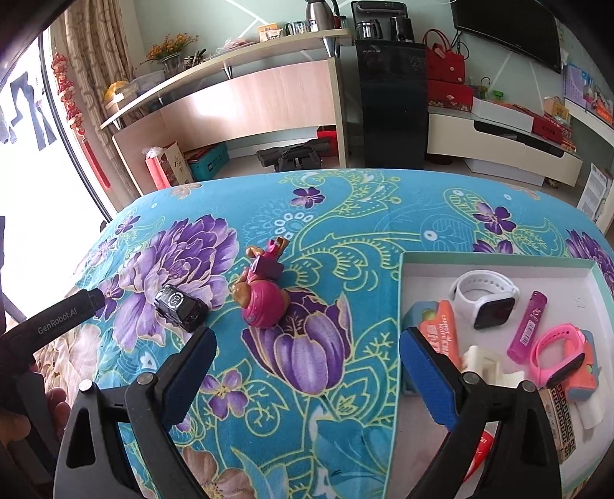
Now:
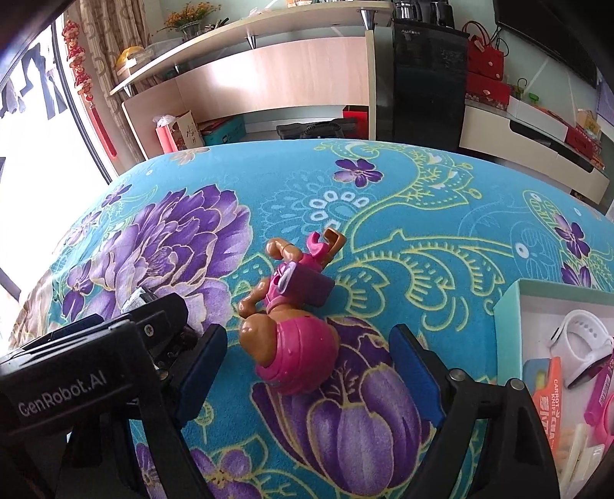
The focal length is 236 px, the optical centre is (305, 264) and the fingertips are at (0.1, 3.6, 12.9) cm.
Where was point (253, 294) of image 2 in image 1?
[240, 279]
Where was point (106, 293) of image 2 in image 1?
[136, 295]
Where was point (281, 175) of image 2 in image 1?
[255, 204]
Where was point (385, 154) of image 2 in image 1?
[330, 180]
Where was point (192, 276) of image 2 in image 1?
[202, 276]
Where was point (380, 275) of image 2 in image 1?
[316, 262]
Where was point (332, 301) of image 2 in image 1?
[287, 279]
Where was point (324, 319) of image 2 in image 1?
[281, 288]
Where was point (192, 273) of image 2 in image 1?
[201, 274]
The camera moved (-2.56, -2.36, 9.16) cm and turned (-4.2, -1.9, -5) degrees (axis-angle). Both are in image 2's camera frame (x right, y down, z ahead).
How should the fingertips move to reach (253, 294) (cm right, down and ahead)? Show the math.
Same point in image 1: (240, 279)
Lens distortion: small
With the camera's turn undone = (240, 279) rotated by (4.2, 1.9, 5) degrees = (248, 256)
Shift in y = 256 − 294 = -38 px
Pixels from centre = 256 − 264 = -8 px
Depth = (focal length × move down − pixels from centre × move ahead) / shift = (236 × (-2.36) − (-8) × 9.16) / (-38) = (-556.96 − (-73.28)) / (-38) = -483.68 / (-38) = 12.7 cm
Right of the camera = (x − centre x) × depth / focal length = (253 − 305) × 12.7 / 236 = -2.8 cm
Down from the camera = (y − centre y) × depth / focal length = (294 − 264) × 12.7 / 236 = 1.6 cm
Offset = (right, down, depth) − fingertips = (-2.8, 1.6, 12.7) − (0.1, 3.6, 12.9) = (-2.9, -2.0, -0.2) cm
Between the fingers? no
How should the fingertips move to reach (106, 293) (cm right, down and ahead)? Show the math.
Same point in image 1: (136, 295)
Lens distortion: too large to triangulate
Estimated depth ≈ 15.6 cm
Right of the camera ≈ -18.2 cm
Down from the camera ≈ 2.7 cm
Offset = (right, down, depth) − fingertips = (-18.2, 2.7, 15.6) − (0.1, 3.6, 12.9) = (-18.3, -0.9, 2.7) cm
Between the fingers? no
